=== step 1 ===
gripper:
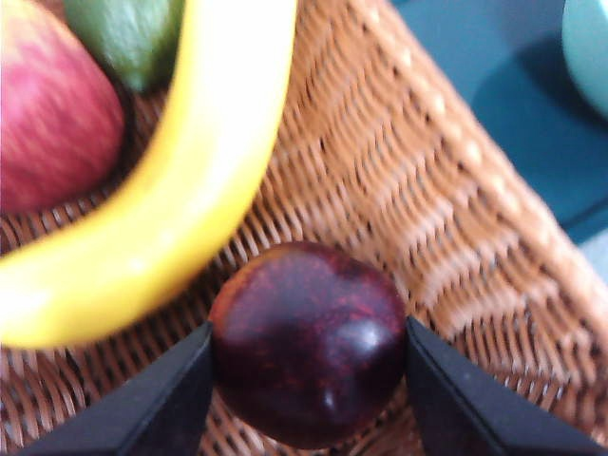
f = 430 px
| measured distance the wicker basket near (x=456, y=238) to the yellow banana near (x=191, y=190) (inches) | 3.6 |
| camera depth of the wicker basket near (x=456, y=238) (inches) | 5.9 |
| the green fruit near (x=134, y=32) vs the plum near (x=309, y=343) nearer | plum |
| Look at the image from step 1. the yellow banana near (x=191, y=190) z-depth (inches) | 5.6 |
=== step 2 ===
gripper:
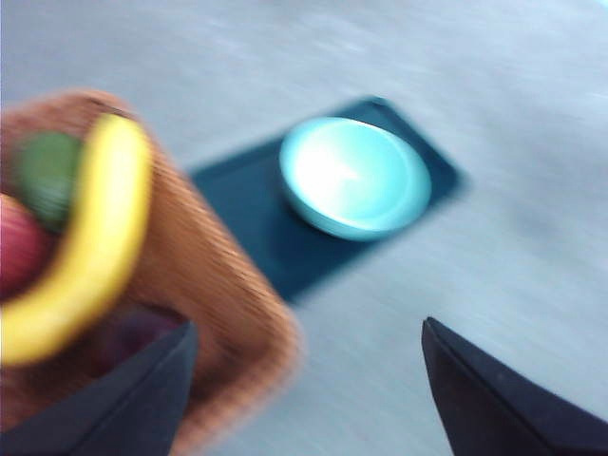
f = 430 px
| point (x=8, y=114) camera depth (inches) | 12.9 |
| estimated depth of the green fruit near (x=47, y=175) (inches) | 12.2 |
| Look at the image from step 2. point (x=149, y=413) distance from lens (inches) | 3.7 |
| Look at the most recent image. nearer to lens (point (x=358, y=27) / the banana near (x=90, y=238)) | banana near (x=90, y=238) |
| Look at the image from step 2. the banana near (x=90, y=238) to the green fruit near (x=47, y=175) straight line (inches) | 2.4 |
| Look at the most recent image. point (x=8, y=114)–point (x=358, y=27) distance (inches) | 17.4 |
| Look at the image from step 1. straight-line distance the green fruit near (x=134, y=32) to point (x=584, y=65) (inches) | 7.5 |
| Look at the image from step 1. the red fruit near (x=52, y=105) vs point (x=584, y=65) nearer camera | red fruit near (x=52, y=105) |
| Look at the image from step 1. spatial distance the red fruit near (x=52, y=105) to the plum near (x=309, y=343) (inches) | 4.2 |
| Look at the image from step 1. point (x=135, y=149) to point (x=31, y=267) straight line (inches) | 2.8 |
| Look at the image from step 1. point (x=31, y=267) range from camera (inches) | 5.0 |
